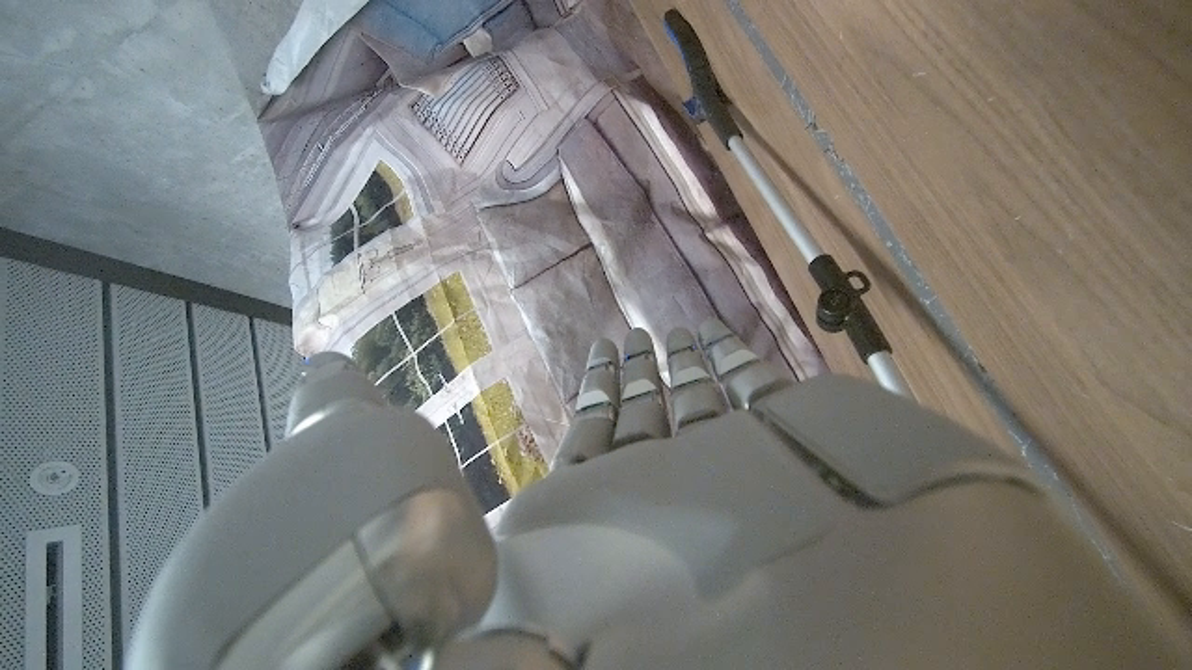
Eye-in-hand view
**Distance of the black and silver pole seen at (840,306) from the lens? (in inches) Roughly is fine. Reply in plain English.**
12 inches.

